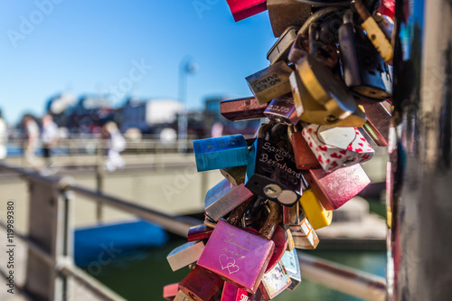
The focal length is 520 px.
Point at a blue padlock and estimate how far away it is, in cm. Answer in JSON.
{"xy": [221, 152], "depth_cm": 36.5}
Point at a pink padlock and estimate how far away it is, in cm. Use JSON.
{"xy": [241, 249], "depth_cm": 36.4}
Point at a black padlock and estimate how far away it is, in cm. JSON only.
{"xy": [362, 63], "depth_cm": 30.3}
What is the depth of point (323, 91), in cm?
29.0
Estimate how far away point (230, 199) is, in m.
0.386
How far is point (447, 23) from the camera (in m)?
0.271
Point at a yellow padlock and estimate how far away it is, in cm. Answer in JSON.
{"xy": [315, 210], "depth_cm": 37.5}
